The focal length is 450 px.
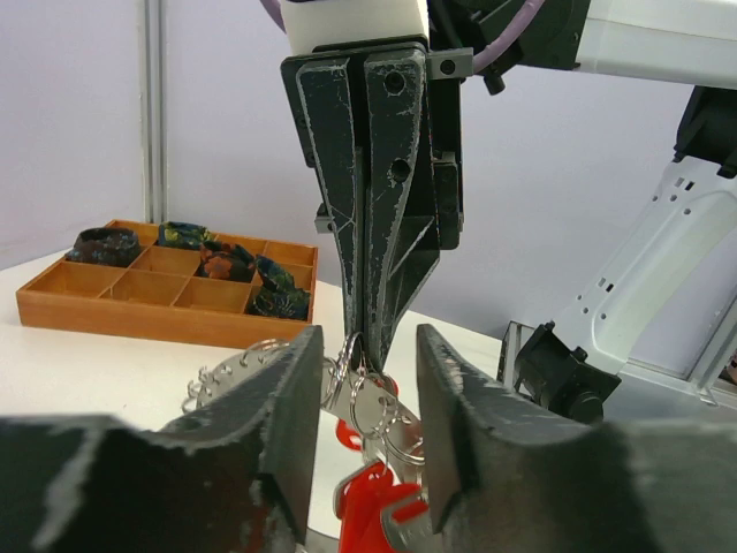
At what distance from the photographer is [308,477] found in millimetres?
101

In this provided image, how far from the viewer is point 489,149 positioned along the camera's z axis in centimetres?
69.6

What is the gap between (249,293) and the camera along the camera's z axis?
2.013 ft

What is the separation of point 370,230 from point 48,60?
0.718 meters

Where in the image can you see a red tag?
[372, 512]

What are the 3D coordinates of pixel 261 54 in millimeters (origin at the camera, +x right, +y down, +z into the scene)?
(-190, -370, 747)

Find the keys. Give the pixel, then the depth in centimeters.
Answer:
[372,410], 16.6 centimeters

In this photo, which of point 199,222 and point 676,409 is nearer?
point 676,409

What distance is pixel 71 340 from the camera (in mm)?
531

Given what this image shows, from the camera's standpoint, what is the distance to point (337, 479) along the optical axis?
42.5 cm

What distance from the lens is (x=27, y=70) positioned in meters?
0.617

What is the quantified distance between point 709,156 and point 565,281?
0.392m

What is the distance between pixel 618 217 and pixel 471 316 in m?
0.284

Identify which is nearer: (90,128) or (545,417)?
(545,417)

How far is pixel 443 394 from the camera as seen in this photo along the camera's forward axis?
0.089 m

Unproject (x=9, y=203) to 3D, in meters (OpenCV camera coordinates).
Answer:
(-0.531, -0.105, 0.645)

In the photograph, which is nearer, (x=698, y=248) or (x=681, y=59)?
(x=681, y=59)

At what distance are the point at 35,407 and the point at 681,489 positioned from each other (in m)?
0.548

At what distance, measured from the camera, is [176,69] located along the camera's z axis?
80.5cm
